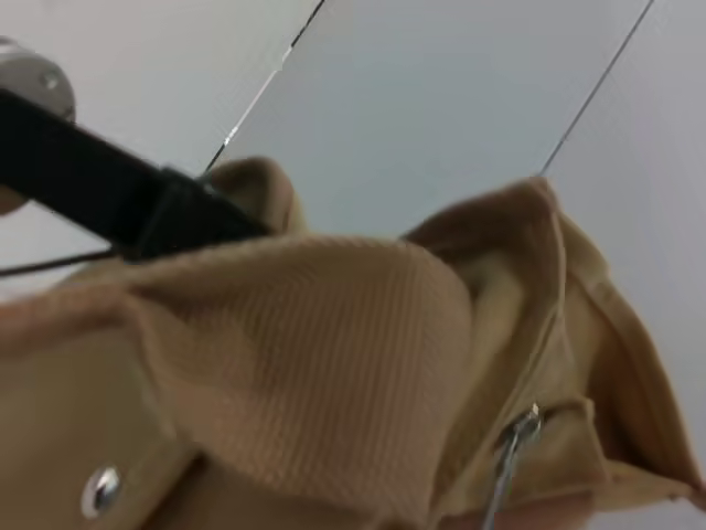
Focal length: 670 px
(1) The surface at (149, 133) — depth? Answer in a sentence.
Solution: Measured from the camera, the surface at (149, 133) is 74.3 cm away.
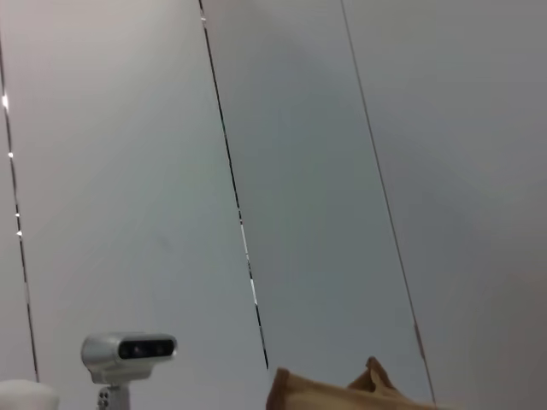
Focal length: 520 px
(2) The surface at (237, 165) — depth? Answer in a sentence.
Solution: Measured from the camera, the surface at (237, 165) is 103.8 cm away.
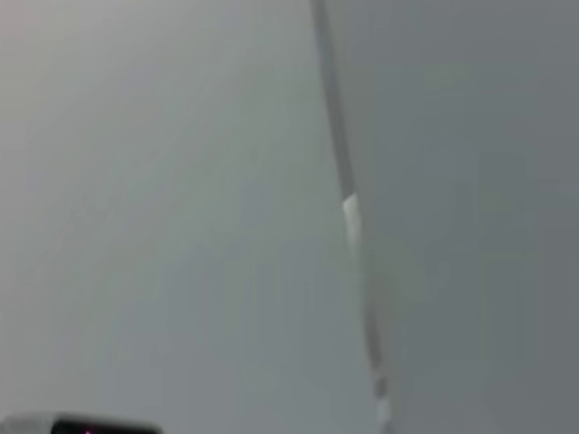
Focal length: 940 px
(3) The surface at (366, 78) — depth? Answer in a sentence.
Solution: Measured from the camera, the surface at (366, 78) is 99.0 cm away.
